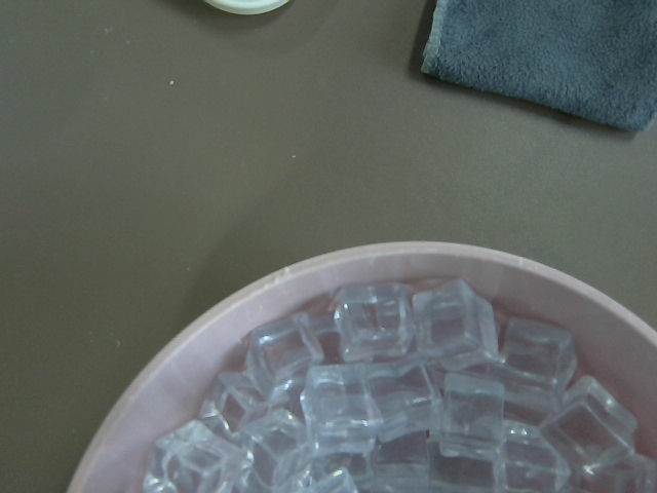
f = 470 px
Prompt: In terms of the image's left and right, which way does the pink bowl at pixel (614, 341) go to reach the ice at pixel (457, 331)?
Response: Left.

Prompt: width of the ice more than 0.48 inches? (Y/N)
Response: Y.

